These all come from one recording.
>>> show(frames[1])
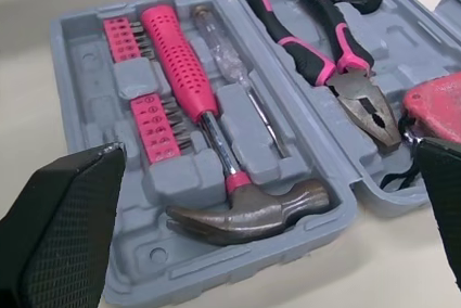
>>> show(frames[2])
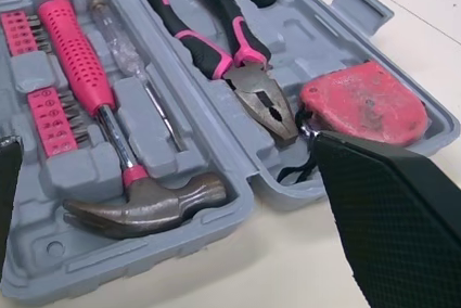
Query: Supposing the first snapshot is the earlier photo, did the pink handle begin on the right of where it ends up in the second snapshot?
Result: yes
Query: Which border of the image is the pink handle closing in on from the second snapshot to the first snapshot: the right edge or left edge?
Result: right edge
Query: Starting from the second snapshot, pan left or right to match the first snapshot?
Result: left
